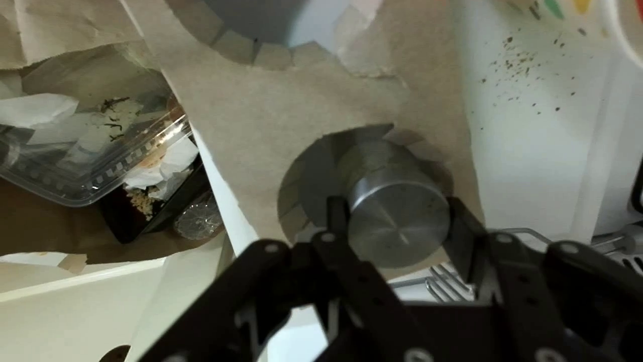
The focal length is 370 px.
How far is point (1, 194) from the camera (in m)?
0.413
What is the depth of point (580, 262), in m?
0.110
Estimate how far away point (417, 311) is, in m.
0.093
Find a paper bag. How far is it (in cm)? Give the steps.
Location: (275, 96)
Opposite edges: (191, 120), (460, 93)
Size in pixels = √((460 - 191)² + (120 - 93)²) = 270 px
Real size ≈ 10.8 cm
Distance from the camera = focal length · real size / size in pixels = 370 · 10.8 / 270 = 14.8 cm
